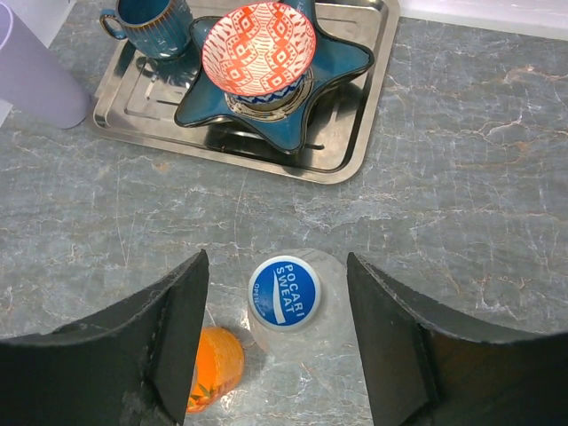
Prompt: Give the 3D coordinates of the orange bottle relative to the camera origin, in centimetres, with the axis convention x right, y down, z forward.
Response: [-4.8, 11.2, 26.6]

